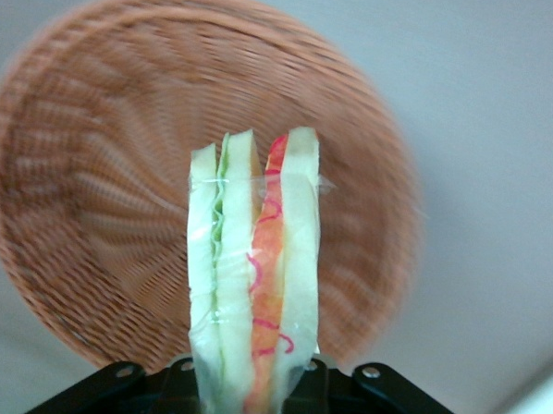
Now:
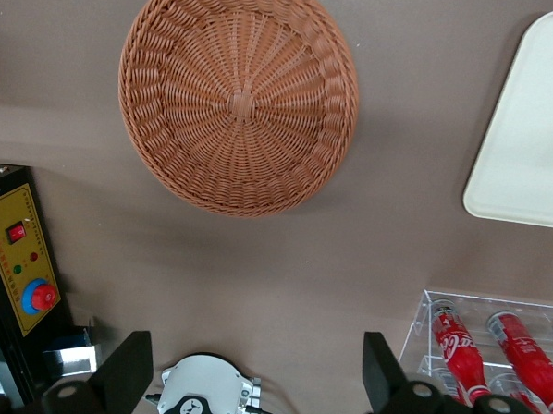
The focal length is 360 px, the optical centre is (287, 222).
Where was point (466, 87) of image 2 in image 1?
[541, 327]
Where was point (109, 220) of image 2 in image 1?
out of view
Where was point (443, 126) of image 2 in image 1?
[485, 359]
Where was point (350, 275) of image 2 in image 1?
out of view
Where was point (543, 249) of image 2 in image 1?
out of view
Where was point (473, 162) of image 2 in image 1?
out of view
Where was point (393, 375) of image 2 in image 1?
on the gripper
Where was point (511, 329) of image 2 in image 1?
out of view
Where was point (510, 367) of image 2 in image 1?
out of view
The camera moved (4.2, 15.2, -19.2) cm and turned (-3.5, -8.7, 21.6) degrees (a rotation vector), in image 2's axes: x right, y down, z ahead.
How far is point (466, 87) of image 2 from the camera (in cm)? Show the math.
In image 1: (541, 327)
Lens distortion: small
With the camera's turn undone = (541, 327) rotated by (3.5, 8.7, -21.6) degrees = (651, 193)
Disparity in x = 651 - 466 = 185 px
Pixels from centre = 651 - 287 = 364 px
Depth = (focal length * move right - pixels from centre * move ahead) / disparity = (360 * 4.2 - 364 * (-19.2)) / 185 = (1512 - (-6988.8)) / 185 = 8500.8 / 185 = 46.0 cm
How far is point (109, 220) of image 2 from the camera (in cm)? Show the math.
In image 1: out of view, so can't triangulate
Depth by eye ≈ 59.0 cm
